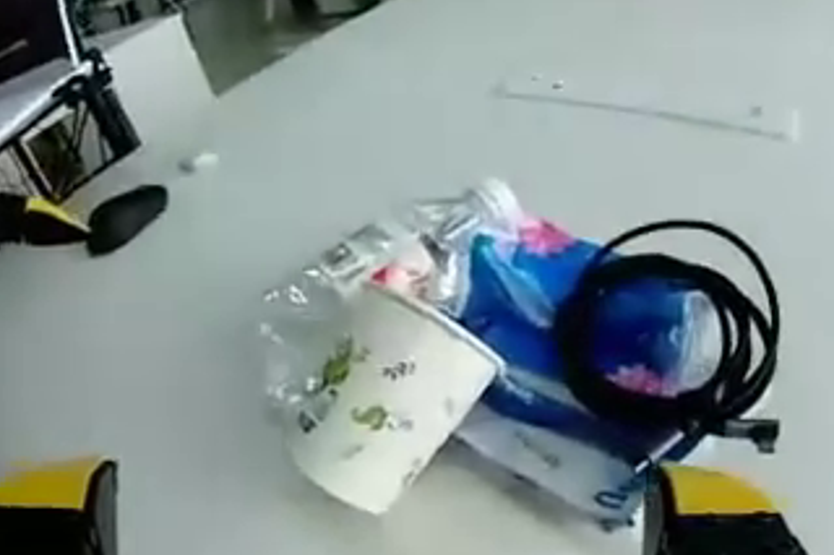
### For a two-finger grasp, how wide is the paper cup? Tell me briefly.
Close to 5.6 centimetres.

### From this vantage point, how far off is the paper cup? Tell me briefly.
Maybe 20.0 centimetres.

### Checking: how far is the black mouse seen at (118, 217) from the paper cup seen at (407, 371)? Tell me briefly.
Just about 40.1 centimetres.

